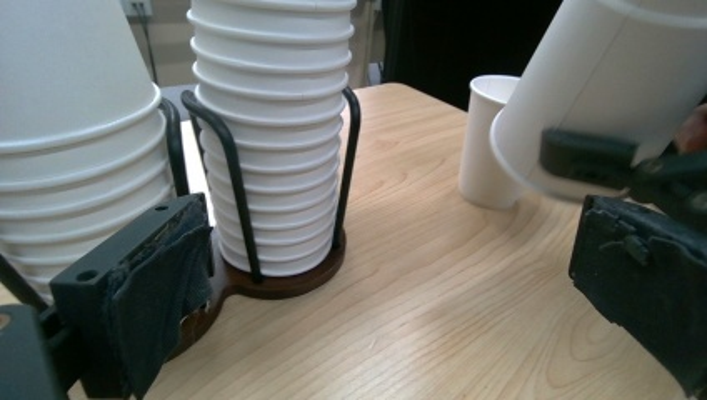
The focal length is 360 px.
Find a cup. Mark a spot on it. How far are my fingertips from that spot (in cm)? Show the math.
Where the fingertips would meet: pixel (386, 220), depth ≈ 11.2 cm
Cup: pixel (489, 189), depth ≈ 34.7 cm
Forward = object depth - fingertip depth = 34.7 - 11.2 = 23.5 cm
Right of the fingertips ≈ 12.2 cm
Down from the fingertips ≈ -1.6 cm
Straight-line distance = √(forward² + right² + down²) = √(23.5² + 12.2² + (-1.6)²) = 26.5 cm
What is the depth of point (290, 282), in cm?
25.0
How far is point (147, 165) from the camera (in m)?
0.16
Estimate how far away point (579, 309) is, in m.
0.26
